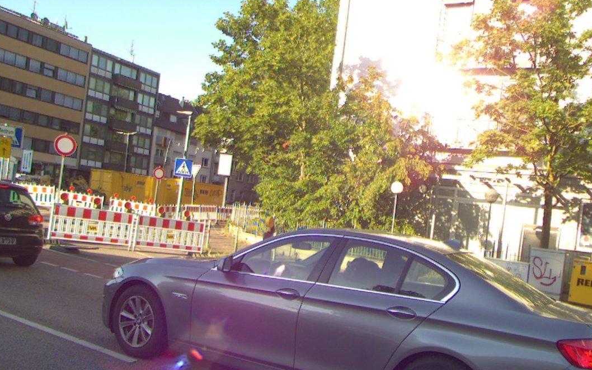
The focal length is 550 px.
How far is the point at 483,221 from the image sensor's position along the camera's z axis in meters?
19.2

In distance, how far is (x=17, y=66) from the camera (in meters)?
63.0

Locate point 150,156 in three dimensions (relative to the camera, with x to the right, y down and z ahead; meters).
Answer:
(-20.59, -3.88, 80.17)

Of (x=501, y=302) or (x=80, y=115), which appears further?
(x=80, y=115)

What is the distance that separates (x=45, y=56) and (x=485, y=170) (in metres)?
59.7

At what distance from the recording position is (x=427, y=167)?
16826 mm

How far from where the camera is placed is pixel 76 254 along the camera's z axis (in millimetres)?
13547

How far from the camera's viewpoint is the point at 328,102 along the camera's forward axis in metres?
18.3

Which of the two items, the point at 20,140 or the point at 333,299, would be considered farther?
the point at 20,140

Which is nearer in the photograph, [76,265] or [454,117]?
[76,265]

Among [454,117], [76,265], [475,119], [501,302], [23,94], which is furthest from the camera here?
[23,94]

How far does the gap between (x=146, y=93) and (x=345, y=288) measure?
78251 mm

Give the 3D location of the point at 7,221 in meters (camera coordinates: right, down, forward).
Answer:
(-4.83, 0.61, 9.49)

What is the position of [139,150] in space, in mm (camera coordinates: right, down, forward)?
(-21638, -4510, 78414)

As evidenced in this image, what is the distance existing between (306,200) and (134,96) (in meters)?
64.0

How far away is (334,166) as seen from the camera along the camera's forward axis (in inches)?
762

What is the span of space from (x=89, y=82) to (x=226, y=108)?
175 ft

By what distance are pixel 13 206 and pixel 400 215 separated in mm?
12057

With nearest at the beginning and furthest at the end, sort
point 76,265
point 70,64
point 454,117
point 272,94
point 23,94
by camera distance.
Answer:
point 76,265
point 272,94
point 454,117
point 23,94
point 70,64

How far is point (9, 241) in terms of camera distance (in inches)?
372

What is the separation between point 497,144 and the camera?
13867mm

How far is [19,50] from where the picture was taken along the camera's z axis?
6286 centimetres

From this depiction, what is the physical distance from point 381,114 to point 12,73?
56.6 m
